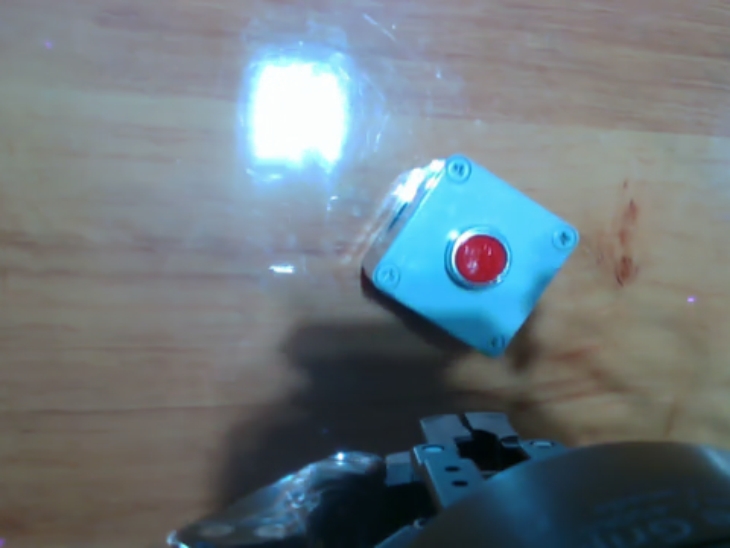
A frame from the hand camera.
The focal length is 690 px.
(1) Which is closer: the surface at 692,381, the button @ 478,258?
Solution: The button @ 478,258.
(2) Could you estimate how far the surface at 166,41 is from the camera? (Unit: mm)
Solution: Around 388 mm.
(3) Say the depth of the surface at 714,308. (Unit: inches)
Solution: Around 16.8 in.
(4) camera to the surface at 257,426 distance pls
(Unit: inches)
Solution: Around 16.2 in.
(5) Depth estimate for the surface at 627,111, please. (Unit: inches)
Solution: Around 16.2 in.
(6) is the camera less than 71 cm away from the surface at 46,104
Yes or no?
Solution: Yes.
